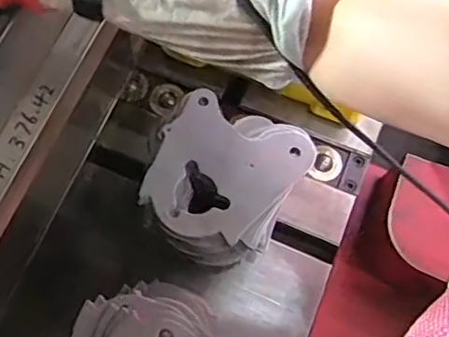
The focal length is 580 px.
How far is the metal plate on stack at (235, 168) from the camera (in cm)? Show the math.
Edges: (162, 124), (298, 181)
Actual size ≈ 13.4 cm
Apparent size = √((298 - 162)² + (181 - 124)²) = 147 px
Depth = focal length · actual size / apparent size = 580 · 13.4 / 147 = 52.9 cm
